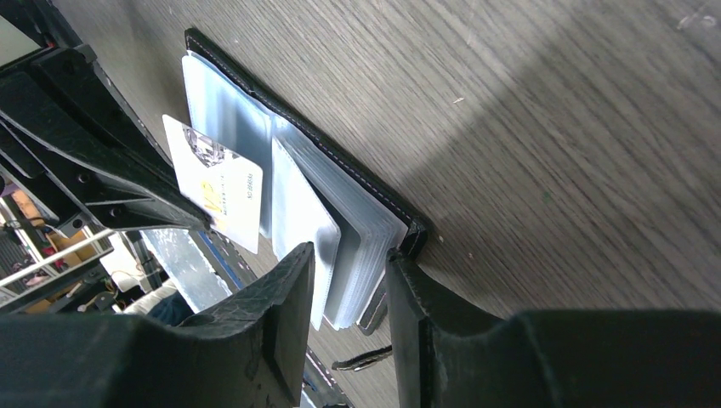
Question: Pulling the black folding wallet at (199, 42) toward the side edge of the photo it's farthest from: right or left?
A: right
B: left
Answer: A: right

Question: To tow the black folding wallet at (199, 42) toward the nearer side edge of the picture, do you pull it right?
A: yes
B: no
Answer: B: no

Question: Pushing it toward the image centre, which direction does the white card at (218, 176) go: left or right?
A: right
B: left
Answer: A: right

